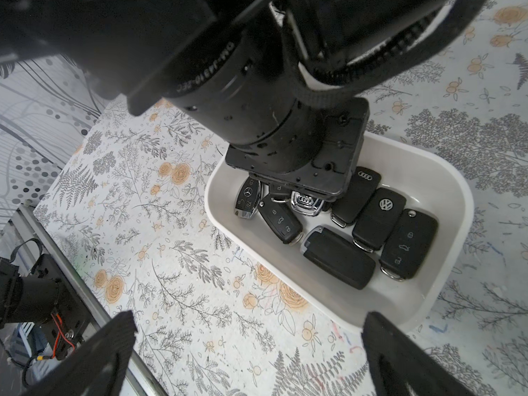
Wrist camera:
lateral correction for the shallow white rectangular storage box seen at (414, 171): 0.164 meters right
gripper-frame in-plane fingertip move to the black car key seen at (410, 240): 0.159 meters right, 0.058 meters down
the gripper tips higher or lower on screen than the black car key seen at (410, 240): lower
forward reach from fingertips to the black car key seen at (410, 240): 0.127 meters
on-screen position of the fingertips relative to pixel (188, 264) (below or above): below
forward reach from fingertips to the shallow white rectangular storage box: 0.157 meters
